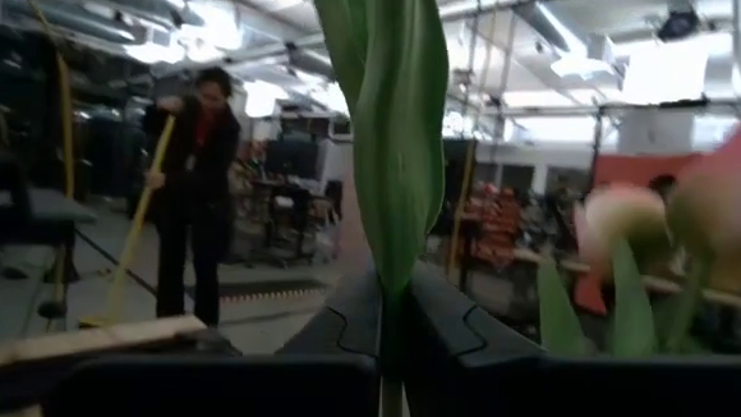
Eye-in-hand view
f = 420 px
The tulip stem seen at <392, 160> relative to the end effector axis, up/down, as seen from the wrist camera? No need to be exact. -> 0.03 m up
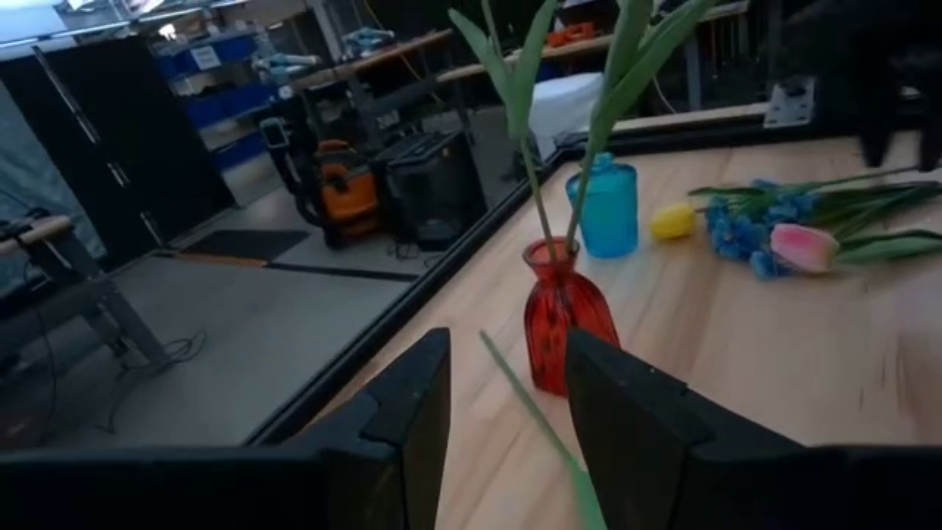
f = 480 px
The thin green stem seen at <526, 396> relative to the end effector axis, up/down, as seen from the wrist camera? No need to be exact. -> 0.16 m down
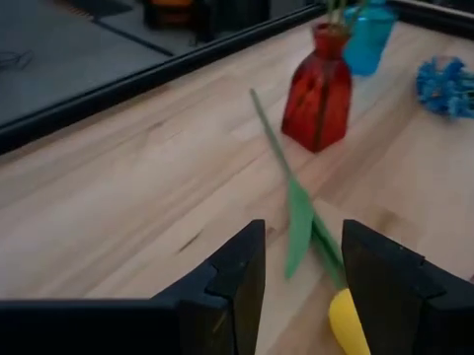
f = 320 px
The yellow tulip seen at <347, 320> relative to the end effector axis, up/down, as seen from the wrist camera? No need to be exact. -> 0.08 m down
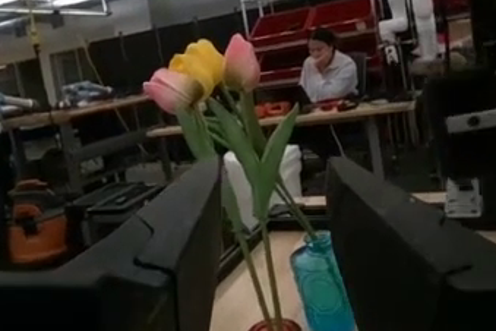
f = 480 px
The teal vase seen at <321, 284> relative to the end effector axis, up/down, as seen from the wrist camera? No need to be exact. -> 0.29 m down
